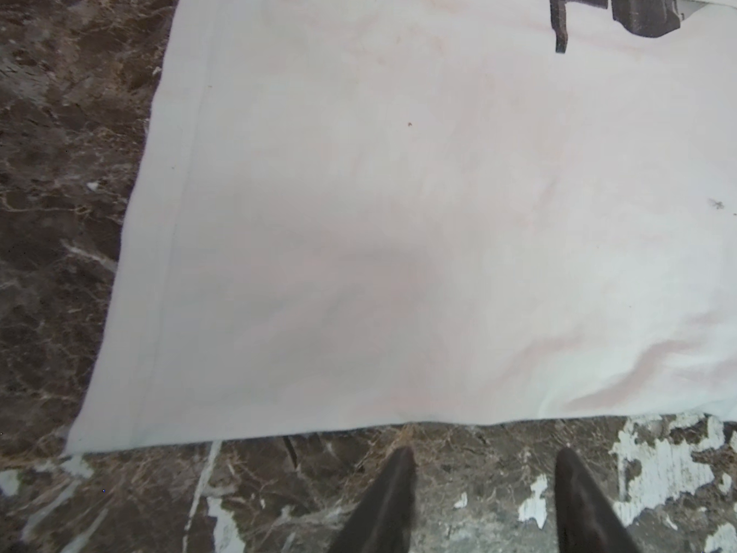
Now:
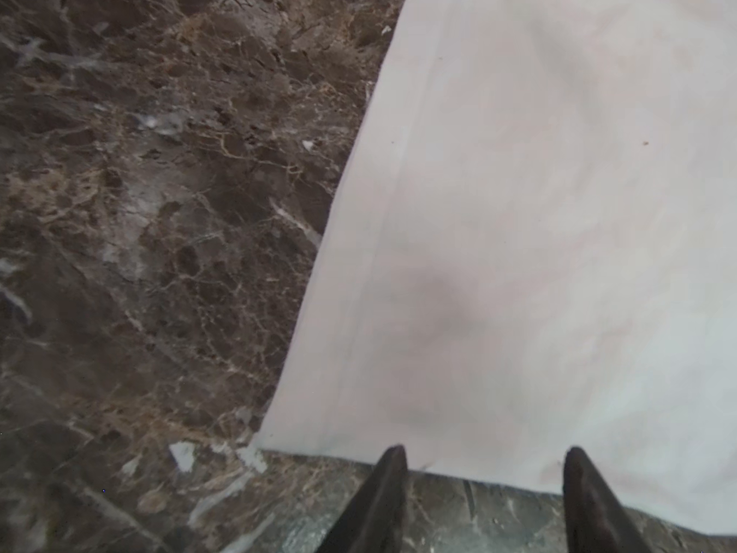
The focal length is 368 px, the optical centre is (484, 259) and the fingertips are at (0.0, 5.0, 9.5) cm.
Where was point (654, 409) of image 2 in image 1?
[442, 339]
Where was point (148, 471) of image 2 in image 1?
out of view
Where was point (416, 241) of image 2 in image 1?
[209, 247]
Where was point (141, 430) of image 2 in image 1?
out of view
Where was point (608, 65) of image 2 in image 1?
[369, 64]
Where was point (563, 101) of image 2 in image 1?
[331, 102]
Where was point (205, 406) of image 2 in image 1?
[23, 434]
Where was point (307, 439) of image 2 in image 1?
[118, 435]
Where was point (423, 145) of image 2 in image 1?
[203, 164]
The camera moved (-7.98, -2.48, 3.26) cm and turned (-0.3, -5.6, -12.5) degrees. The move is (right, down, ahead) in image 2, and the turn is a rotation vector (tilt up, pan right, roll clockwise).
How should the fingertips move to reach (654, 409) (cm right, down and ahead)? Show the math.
Same point in image 1: (442, 339)
Lens distortion: small
With the camera's turn undone = (442, 339) rotated by (0.3, 5.6, 12.5) degrees = (462, 329)
Disparity in x = 462 - 654 = -192 px
Pixels from centre = 462 - 484 = -22 px
Depth = (focal length × move right - pixels from centre × move ahead) / disparity = (368 × (-7.98) - (-22) × 3.26) / (-192) = (-2936.64 - (-71.72)) / (-192) = -2864.92 / (-192) = 14.9 cm
Right of the camera ≈ 6.9 cm
Down from the camera ≈ 5.7 cm
From the fingertips = (right, down, depth) - fingertips = (6.9, 5.7, 14.9) - (0.0, 5.0, 9.5) = (6.9, 0.7, 5.4) cm
Is that point where the fingertips would close? no
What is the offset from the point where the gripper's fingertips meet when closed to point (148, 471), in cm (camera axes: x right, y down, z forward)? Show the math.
Same point in image 1: out of view, so can't triangulate
Estimated depth ≈ 12.8 cm
Right of the camera ≈ -11.7 cm
Down from the camera ≈ 6.9 cm
From the fingertips = (right, down, depth) - fingertips = (-11.7, 6.9, 12.8) - (0.0, 5.0, 9.5) = (-11.7, 1.9, 3.3) cm
Is that point where the fingertips would close? no
